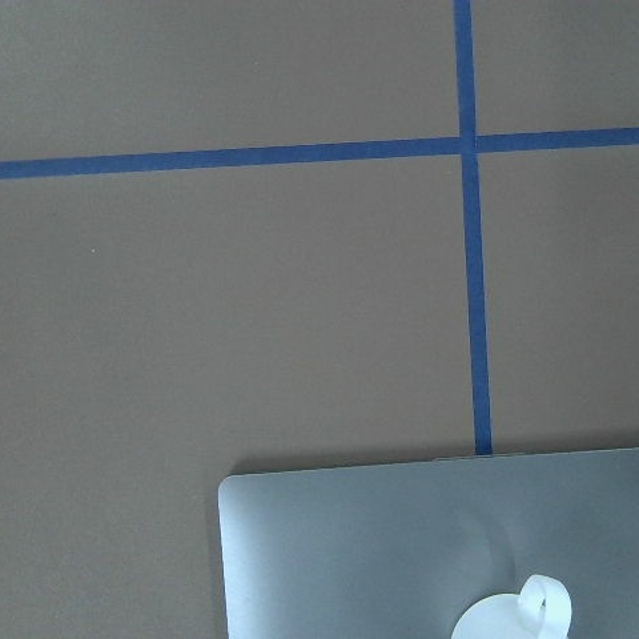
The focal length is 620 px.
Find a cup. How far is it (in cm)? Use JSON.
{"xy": [515, 621], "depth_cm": 35.2}
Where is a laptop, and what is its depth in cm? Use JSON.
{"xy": [377, 534], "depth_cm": 36.2}
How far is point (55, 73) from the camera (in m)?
0.358
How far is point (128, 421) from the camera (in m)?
0.367
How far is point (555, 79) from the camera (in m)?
0.361
